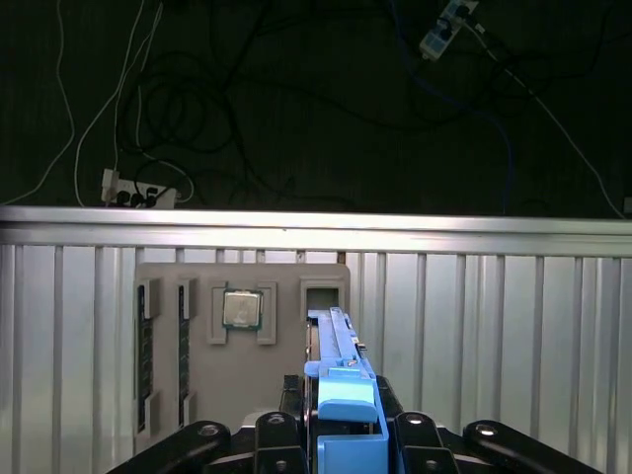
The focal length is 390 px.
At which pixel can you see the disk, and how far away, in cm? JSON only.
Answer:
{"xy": [335, 341], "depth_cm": 17.5}

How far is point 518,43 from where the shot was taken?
1204 mm

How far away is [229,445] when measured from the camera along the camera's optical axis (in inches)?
4.05

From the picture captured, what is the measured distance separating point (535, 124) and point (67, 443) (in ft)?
4.517

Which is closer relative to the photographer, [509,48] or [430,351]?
[430,351]

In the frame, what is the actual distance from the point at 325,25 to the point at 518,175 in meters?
0.764

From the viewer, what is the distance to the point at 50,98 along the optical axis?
120.9 centimetres

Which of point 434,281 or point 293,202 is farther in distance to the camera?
point 293,202

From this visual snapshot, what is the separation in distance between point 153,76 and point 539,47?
3.961 ft

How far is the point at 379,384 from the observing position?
142mm

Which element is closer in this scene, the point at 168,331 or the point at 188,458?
the point at 188,458

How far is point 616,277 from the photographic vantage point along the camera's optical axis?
0.390m

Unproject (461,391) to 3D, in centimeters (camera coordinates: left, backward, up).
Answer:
(-14.6, -38.9, -15.0)

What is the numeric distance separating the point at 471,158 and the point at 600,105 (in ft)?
1.461

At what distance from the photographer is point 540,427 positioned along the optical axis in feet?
1.284

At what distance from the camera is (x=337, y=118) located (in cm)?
120.8

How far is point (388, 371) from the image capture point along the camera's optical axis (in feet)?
1.272

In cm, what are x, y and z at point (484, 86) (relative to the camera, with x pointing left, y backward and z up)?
(-52.5, -120.9, 48.6)
